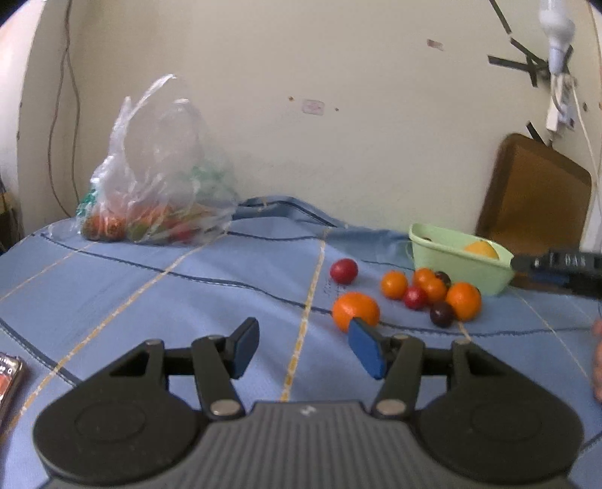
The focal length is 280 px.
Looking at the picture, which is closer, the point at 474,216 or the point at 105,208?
the point at 105,208

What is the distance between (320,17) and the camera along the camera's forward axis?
0.34m

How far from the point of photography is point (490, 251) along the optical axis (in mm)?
322

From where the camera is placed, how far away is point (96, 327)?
0.17 metres

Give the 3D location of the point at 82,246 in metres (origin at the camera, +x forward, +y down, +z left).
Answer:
(0.293, -0.018, 0.306)

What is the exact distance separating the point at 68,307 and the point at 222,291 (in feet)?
0.51

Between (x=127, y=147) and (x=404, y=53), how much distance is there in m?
0.46

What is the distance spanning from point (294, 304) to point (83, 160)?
56.9 centimetres

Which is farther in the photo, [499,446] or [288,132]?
[288,132]

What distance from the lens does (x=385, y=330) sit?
0.23 metres

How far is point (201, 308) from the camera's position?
0.23 meters

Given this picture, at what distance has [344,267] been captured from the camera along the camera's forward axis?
11.91 inches

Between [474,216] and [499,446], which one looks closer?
[499,446]

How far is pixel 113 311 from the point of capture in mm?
197

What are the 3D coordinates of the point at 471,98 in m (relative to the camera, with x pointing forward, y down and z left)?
(0.385, -0.293, -0.297)

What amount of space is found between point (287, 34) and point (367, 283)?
1.379ft

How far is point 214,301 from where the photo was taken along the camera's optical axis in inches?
9.32

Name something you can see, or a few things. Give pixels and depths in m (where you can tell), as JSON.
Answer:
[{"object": "dark packet", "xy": [9, 380]}, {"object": "larger orange", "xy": [356, 310]}, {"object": "clear plastic bag", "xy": [150, 195]}, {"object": "yellow fruit", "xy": [481, 249], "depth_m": 0.326}, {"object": "light green bowl", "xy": [451, 259], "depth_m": 0.323}]
